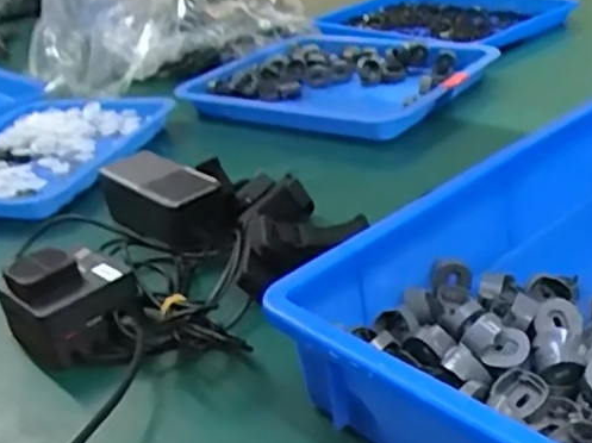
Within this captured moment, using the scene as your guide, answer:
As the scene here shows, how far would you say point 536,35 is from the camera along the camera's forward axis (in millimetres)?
966

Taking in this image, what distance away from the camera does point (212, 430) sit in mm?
436

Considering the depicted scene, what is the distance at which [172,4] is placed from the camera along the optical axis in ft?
3.328

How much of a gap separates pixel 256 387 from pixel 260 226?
0.423ft

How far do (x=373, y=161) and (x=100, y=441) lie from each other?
0.427 metres

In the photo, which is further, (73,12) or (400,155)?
(73,12)

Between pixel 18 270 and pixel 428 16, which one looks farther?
pixel 428 16

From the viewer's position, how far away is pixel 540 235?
22.37 inches

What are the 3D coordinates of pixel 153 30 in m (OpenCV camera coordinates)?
(-0.180, -0.240, 0.968)

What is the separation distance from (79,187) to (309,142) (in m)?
0.234

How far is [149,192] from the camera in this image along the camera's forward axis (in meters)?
0.612

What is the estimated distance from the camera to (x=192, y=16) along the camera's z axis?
994mm

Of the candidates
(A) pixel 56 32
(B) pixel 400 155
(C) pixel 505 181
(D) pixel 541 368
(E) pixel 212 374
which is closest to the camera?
(D) pixel 541 368

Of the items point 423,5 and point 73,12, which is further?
point 423,5

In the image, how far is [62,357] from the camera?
492 millimetres

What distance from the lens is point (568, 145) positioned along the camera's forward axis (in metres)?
0.569

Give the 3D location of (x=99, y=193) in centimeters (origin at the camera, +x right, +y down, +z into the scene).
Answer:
(-18.4, -2.6, 71.9)

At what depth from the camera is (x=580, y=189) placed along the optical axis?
1.936ft

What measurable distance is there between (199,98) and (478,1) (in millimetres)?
547

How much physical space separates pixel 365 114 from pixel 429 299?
424mm

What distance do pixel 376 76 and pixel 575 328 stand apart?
551 millimetres

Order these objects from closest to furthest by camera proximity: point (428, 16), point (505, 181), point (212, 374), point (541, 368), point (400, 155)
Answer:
point (541, 368) < point (212, 374) < point (505, 181) < point (400, 155) < point (428, 16)

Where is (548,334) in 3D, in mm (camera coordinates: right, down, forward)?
(143, 64, 424)
